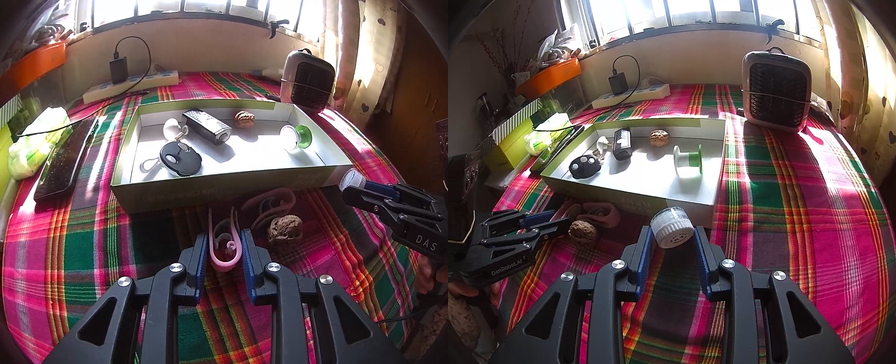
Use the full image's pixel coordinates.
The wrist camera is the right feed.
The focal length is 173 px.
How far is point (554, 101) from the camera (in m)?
0.445
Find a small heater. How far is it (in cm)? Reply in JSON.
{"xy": [777, 92], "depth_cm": 19.6}
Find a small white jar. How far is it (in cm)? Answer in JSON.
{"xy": [670, 222], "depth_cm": 11.1}
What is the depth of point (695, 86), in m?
0.473
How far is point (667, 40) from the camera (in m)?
0.400
